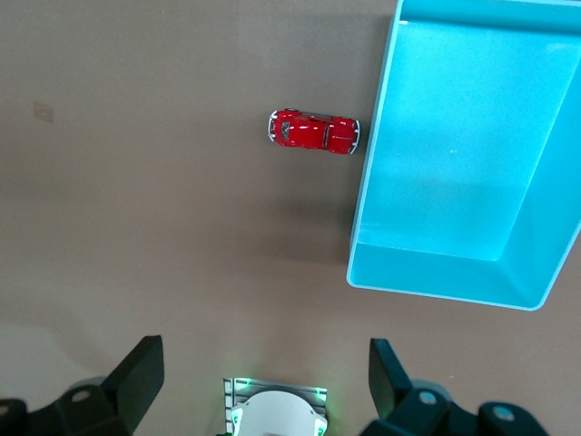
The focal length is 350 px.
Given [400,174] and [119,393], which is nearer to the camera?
[119,393]

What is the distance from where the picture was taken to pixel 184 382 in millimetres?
683

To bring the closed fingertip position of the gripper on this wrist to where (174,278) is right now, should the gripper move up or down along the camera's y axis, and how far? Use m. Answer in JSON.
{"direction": "down", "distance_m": 0.038}

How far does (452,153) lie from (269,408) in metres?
0.52

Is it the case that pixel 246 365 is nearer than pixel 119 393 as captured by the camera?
No

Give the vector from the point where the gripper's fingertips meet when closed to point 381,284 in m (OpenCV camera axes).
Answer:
(0.122, 0.022, 0.276)

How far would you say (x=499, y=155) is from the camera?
454mm

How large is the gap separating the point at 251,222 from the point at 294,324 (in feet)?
0.65

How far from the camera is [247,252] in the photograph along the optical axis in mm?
549

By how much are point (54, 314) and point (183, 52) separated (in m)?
0.53

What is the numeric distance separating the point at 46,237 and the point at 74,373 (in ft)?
1.02

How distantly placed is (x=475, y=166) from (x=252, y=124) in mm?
301

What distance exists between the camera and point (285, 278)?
1.843ft

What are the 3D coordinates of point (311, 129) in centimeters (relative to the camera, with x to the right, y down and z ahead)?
(2.3, -11.0, 43.1)

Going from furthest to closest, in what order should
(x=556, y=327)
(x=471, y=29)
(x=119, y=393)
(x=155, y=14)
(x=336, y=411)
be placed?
(x=336, y=411) > (x=556, y=327) > (x=155, y=14) > (x=471, y=29) > (x=119, y=393)

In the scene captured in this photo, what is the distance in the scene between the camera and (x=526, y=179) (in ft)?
1.51

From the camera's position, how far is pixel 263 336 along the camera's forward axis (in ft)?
2.02

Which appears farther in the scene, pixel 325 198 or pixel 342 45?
pixel 325 198

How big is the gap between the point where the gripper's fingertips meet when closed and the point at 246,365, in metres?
0.53

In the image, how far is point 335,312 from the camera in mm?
579

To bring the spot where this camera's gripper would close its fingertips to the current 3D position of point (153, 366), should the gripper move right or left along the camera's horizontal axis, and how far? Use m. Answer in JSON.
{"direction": "left", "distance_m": 0.045}

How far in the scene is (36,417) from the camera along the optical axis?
0.339ft

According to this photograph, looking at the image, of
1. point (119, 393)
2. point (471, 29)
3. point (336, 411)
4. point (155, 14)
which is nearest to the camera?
point (119, 393)

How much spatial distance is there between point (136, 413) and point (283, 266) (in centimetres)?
43.2

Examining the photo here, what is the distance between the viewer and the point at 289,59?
435 millimetres

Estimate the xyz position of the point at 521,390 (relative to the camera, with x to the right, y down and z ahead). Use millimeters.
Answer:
(401, 299, 609)

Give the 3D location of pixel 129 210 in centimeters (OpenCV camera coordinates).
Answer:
(-25.2, -1.4, 54.0)
